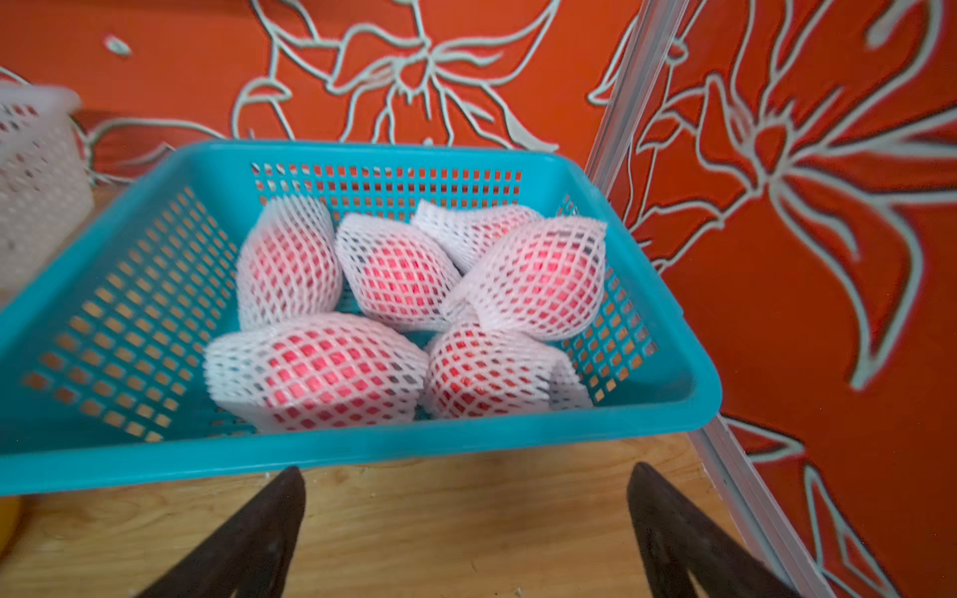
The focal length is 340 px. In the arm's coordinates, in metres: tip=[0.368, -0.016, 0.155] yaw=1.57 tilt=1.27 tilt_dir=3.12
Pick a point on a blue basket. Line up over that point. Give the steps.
Blue basket: pixel (111, 416)
Going straight down, the gripper lands at: (446, 576)
Error right in the image ≈ -0.196 m
Error up in the image ≈ 0.055 m
Image right, in the arm's axes = (cos(yaw), sin(yaw)) = (cos(1.57), sin(1.57)) = (0.001, 1.000)
Image up, in the arm's axes = (-sin(yaw), cos(yaw)) = (-1.000, 0.001)
Move = error right * image right + error up * image up = -0.196 * (0.001, 1.000) + 0.055 * (-1.000, 0.001) = (-0.055, -0.196) m
Target = tip + move = (0.368, -0.016) + (-0.055, -0.196) = (0.313, -0.212) m
Length of the move = sqrt((-0.055)^2 + (-0.196)^2) = 0.204 m
Lined up before moving (within 0.02 m)? 0.204 >= 0.02, so no
